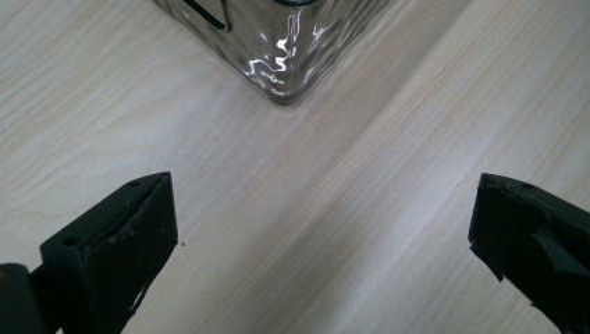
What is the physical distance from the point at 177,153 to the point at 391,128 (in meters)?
0.112

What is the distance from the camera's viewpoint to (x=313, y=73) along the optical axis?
14.5 centimetres

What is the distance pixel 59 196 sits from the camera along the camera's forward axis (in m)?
0.145

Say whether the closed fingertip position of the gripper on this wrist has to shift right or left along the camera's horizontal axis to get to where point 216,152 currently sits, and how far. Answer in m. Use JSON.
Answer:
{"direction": "left", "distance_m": 0.050}

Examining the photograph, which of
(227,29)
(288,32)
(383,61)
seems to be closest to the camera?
(288,32)

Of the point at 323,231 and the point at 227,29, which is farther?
the point at 323,231

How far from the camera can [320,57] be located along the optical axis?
13.7cm

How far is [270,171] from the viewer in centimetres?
15.2

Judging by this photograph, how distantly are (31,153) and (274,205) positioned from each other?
0.124m

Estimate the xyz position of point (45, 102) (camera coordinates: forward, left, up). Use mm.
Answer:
(155, 129, 34)

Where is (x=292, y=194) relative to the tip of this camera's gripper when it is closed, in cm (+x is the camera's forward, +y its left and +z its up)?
(3.7, 1.1, -0.6)

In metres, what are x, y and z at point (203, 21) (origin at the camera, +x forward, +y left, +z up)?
(0.138, 0.042, 0.067)

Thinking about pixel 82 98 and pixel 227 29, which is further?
pixel 82 98

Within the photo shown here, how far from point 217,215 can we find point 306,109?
2.78 inches

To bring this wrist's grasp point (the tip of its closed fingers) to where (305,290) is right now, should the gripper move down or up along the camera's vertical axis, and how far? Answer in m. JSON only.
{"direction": "down", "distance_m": 0.050}

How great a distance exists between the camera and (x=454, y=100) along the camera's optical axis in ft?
0.544

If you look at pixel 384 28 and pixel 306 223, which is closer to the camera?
pixel 306 223

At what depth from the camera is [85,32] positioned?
0.164 m

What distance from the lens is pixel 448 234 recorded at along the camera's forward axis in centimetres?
15.1

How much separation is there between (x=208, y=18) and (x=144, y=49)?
0.179ft

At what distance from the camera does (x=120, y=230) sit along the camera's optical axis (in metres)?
0.064

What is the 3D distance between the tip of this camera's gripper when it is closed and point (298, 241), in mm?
44

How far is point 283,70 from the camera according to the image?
0.409 feet

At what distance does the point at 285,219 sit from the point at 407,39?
0.122 metres

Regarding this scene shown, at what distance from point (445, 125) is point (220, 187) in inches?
4.85

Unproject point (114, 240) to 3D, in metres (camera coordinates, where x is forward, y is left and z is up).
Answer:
(0.062, 0.037, -0.015)

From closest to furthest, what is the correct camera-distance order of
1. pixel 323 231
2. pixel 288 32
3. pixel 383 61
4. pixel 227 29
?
pixel 288 32 → pixel 227 29 → pixel 323 231 → pixel 383 61
